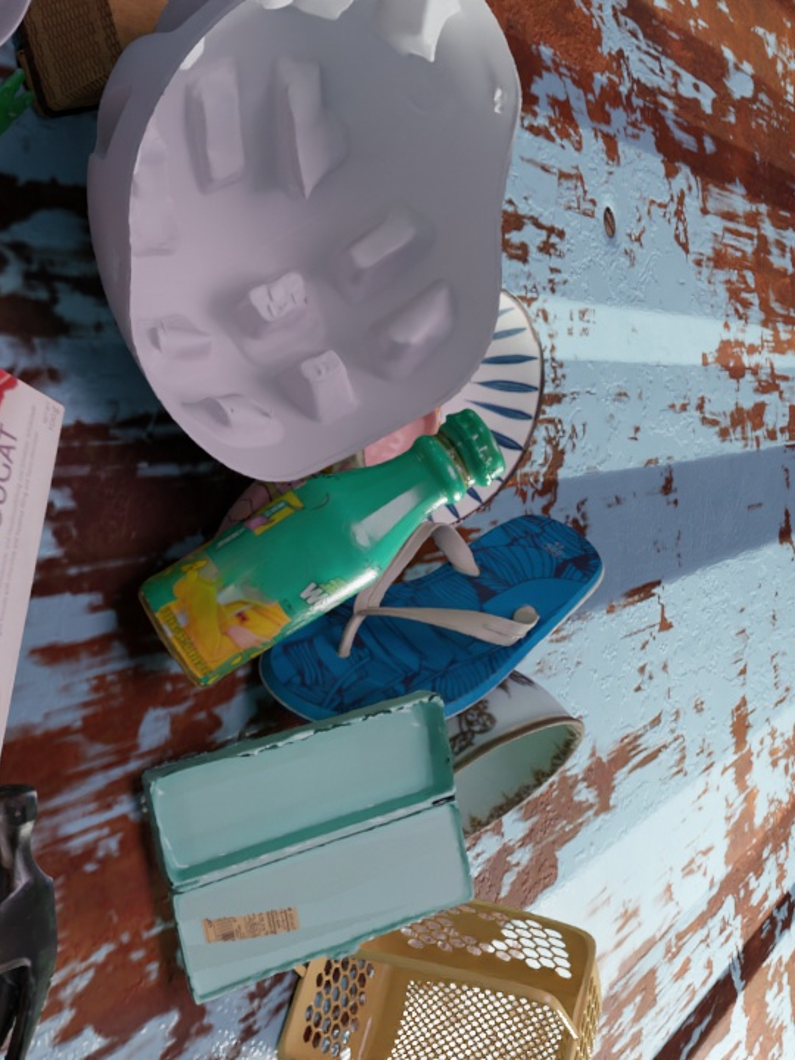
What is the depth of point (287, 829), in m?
0.766
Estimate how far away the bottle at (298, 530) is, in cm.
74.3
